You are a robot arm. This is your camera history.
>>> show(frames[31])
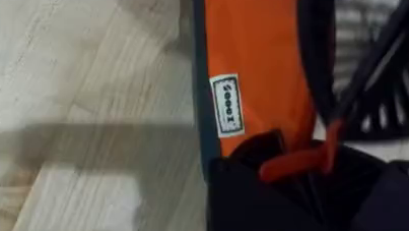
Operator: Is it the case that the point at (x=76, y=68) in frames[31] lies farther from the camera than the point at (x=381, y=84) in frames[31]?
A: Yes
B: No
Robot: A
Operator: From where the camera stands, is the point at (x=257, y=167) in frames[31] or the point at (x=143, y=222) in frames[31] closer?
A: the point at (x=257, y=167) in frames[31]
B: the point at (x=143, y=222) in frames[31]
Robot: A
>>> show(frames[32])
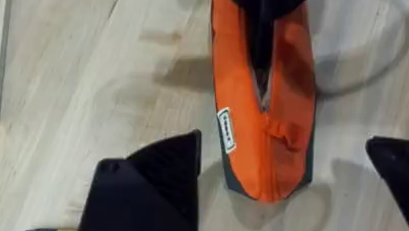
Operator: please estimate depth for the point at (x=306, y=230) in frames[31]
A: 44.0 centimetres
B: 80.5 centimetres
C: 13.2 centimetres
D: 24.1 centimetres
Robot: C
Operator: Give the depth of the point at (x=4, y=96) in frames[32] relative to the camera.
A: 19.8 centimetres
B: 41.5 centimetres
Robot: B
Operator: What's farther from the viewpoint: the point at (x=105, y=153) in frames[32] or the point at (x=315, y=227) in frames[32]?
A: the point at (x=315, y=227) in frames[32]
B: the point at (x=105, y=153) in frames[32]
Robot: B
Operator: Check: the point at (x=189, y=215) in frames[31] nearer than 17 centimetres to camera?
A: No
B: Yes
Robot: A
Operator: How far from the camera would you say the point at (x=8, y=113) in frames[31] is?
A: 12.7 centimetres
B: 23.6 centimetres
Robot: B
